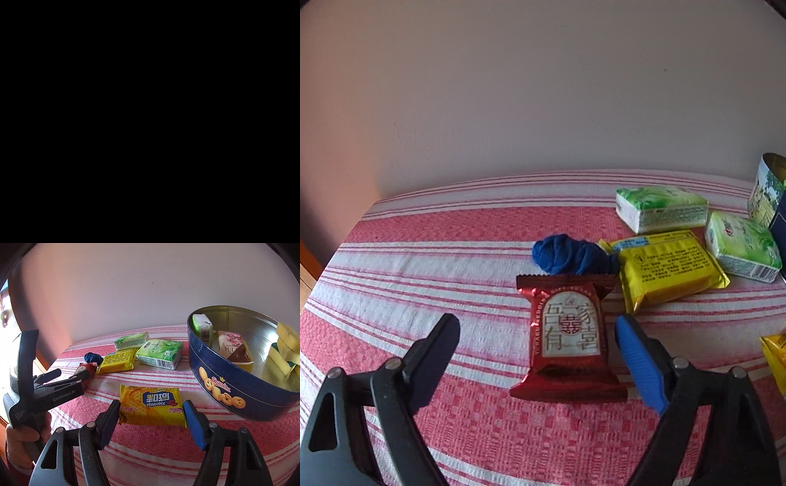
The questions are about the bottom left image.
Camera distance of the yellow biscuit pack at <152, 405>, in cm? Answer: 11 centimetres
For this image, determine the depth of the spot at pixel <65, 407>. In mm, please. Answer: 177 millimetres
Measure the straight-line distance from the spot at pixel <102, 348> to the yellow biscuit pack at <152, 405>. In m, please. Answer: 0.27 metres
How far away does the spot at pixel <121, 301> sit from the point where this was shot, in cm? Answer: 29 centimetres
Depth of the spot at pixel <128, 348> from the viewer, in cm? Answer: 23 centimetres
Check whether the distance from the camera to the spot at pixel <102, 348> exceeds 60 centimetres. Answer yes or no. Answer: No
